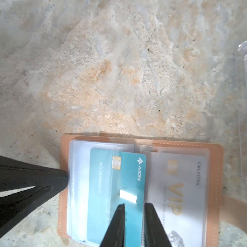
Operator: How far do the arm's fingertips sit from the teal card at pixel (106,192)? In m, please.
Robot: 0.059 metres away.
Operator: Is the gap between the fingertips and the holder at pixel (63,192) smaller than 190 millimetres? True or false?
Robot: true
